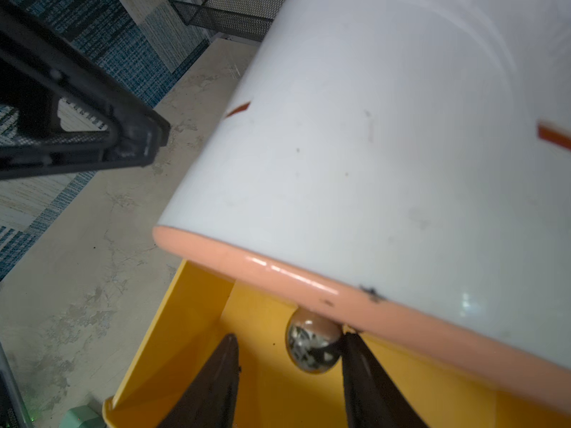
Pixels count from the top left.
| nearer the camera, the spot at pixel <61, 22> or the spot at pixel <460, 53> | spot at pixel <460, 53> |
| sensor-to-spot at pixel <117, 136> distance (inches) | 3.6 |
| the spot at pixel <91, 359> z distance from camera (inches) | 14.1 |
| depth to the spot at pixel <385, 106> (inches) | 2.9 |
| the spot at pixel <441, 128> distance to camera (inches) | 2.7 |
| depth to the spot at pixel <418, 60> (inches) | 3.0 |
